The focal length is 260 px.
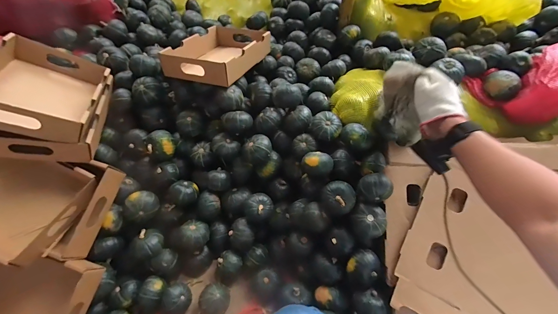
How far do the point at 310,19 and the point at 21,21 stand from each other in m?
1.010

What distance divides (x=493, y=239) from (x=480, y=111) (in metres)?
0.388

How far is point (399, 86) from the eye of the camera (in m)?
0.533

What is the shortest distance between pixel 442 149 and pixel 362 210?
0.777ft

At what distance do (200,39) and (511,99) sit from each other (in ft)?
3.138

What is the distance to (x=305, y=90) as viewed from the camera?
85.1 cm

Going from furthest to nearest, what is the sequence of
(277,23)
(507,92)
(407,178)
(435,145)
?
(277,23) → (507,92) → (407,178) → (435,145)

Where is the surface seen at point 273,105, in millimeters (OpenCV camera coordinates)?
(-17, -147, 759)

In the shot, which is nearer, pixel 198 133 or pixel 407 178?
pixel 407 178

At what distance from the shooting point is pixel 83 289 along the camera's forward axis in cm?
56.8

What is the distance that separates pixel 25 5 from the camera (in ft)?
2.830

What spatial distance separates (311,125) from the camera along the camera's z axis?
72.2 cm

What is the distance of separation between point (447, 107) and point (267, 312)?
0.626m

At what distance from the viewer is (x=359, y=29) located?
3.075ft

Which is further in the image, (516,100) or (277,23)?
(277,23)

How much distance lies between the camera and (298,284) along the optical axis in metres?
0.668

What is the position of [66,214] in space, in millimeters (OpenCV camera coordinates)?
(-484, 131, 600)

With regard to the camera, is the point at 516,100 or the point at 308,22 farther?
the point at 308,22

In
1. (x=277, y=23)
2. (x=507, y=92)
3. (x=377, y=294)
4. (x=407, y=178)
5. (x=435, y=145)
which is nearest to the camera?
(x=435, y=145)

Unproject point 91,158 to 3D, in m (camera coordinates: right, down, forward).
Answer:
(-0.450, 0.003, 0.632)

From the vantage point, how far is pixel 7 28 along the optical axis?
90.9 cm

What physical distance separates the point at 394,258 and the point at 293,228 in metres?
0.254

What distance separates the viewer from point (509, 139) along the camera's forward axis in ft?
2.376
